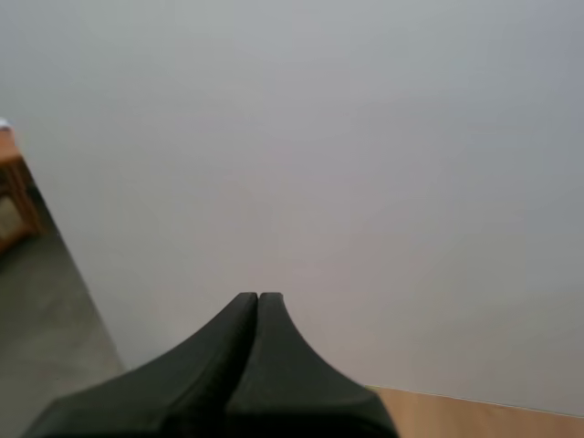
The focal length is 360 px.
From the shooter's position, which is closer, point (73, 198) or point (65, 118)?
point (65, 118)

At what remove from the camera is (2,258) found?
215.1 cm

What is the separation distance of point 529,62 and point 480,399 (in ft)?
1.68

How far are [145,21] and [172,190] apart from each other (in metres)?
0.19

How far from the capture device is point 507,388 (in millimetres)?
547

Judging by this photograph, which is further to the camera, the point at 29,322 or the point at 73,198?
the point at 29,322

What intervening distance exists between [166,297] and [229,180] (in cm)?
25.9

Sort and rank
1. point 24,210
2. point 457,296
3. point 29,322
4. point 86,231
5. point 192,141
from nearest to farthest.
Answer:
1. point 192,141
2. point 457,296
3. point 86,231
4. point 29,322
5. point 24,210

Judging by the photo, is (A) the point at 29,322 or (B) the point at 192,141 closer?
(B) the point at 192,141

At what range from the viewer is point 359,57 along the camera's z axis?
1.121 feet

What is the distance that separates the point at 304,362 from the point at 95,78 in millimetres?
438

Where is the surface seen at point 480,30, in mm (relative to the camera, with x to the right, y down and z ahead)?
(162, -168, 313)

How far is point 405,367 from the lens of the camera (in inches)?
22.17

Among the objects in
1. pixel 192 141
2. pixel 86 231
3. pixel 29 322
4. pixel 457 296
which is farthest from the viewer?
pixel 29 322

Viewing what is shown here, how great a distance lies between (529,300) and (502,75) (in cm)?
29.2

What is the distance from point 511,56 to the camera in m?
0.32

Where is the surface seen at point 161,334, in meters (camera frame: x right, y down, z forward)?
(-0.245, 0.208, 0.630)

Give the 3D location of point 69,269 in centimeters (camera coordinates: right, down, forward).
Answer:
(-133.5, 30.1, 205.3)

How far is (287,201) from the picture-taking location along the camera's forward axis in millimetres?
439

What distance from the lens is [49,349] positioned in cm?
156.2

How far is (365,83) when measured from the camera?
0.35 metres

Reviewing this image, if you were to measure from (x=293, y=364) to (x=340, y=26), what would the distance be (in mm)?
336

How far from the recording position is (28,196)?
2.32 metres
